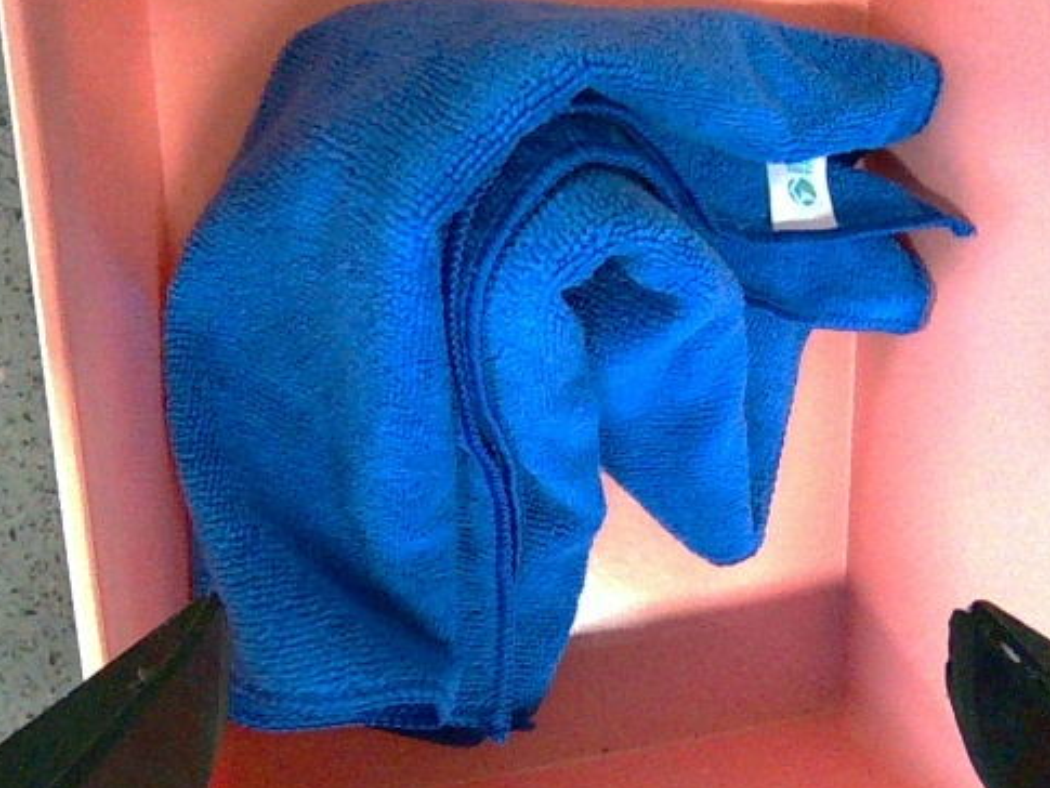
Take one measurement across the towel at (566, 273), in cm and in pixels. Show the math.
Actual span ≈ 19.5 cm
Opposite edges: (541, 699), (583, 10)
Span in the image = √((583 − 541)² + (699 − 10)²) = 690 px
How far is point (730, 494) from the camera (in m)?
0.25
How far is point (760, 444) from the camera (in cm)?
26.2
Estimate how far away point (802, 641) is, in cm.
31.0
